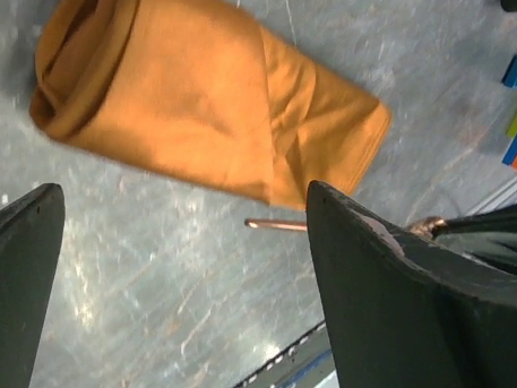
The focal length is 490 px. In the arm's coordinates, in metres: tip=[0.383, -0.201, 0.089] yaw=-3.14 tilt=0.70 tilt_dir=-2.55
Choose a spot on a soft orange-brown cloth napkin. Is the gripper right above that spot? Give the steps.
Soft orange-brown cloth napkin: at (179, 93)
Going straight down, the gripper lands at: (109, 128)
Gap right in the picture ≈ 0.035 m
Gap up in the picture ≈ 0.003 m
Picture right, in the arm's axes = (cos(yaw), sin(yaw)) = (cos(-3.14), sin(-3.14)) = (-1.000, -0.002)
Picture up, in the arm's axes = (-sin(yaw), cos(yaw)) = (0.002, -1.000)
Move = gap right × picture right + gap up × picture up = 0.035 × (-1.000, -0.002) + 0.003 × (0.002, -1.000) = (-0.035, -0.003) m
New position = tip + move = (0.383, -0.201) + (-0.035, -0.003) = (0.348, -0.204) m
Distance to move = √((-0.035)² + (-0.003)²) = 0.035 m
Lined up (within 0.02 m)? 0.035 ≥ 0.02, so no
